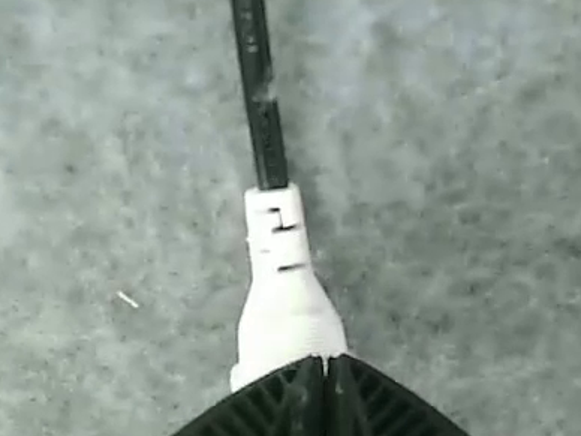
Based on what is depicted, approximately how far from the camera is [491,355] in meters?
0.125

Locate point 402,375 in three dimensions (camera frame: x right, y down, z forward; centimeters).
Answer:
(2.1, 3.0, 12.9)

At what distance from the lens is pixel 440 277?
0.397ft

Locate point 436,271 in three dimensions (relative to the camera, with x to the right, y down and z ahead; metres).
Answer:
(0.026, 0.010, 0.121)

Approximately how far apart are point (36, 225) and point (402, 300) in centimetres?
6.7

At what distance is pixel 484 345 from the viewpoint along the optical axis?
0.408ft

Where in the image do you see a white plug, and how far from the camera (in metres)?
(282,295), 0.122 metres

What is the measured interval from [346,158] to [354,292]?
0.083 feet

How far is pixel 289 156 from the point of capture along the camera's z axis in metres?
0.117

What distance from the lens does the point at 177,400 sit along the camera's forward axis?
0.135 metres

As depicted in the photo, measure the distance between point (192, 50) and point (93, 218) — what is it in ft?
0.115

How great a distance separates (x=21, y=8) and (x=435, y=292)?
0.273ft

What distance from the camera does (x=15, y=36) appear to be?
11.6 centimetres

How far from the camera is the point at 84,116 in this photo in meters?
0.119

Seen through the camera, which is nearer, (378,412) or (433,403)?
(378,412)

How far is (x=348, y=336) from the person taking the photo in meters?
0.127

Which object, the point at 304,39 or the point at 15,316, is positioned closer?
the point at 304,39
